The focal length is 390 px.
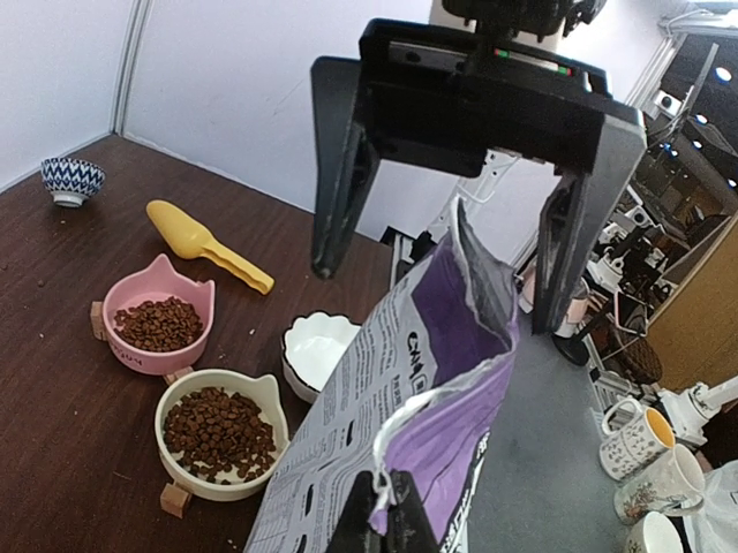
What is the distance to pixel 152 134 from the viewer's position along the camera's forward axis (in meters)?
0.756

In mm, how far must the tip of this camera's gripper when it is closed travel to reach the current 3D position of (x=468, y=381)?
39

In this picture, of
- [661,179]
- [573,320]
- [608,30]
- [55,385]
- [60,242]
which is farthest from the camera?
[661,179]

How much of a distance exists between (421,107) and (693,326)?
3027 mm

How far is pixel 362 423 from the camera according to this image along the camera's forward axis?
209 mm

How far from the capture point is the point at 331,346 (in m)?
0.508

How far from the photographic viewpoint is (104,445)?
0.948 ft

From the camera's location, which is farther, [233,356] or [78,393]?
[233,356]

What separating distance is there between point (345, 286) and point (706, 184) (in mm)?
4354

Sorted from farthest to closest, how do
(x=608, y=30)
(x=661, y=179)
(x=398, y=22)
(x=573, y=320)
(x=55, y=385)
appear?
(x=661, y=179) > (x=573, y=320) > (x=608, y=30) > (x=55, y=385) > (x=398, y=22)

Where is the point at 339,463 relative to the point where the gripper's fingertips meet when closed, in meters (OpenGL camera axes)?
(-0.022, -0.041, -0.100)

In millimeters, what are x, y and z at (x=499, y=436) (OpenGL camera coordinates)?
(178, -217, -527)

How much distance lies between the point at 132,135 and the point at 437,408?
3.220ft

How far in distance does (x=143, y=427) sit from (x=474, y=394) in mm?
358

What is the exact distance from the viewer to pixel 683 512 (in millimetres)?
426

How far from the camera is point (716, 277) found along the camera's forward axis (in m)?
2.067

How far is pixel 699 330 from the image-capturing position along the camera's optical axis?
209.2cm

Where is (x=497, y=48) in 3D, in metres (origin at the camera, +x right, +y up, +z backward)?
(0.044, 0.090, -0.122)

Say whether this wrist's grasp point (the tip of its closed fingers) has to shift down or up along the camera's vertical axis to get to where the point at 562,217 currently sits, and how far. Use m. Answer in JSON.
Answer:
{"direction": "up", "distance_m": 0.083}

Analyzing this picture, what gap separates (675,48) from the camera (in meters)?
0.527

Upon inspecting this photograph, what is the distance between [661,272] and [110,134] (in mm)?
3998

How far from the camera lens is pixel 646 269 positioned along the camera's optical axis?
3351mm

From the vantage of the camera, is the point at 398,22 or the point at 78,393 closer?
the point at 398,22

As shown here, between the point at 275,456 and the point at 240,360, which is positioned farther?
the point at 240,360

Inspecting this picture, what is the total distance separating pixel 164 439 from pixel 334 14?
733 millimetres

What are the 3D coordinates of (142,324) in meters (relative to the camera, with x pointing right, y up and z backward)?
(-0.264, -0.039, -0.378)

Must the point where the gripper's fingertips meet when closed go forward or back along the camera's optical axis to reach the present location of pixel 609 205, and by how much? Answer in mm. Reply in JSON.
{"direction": "forward", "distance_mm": 21}
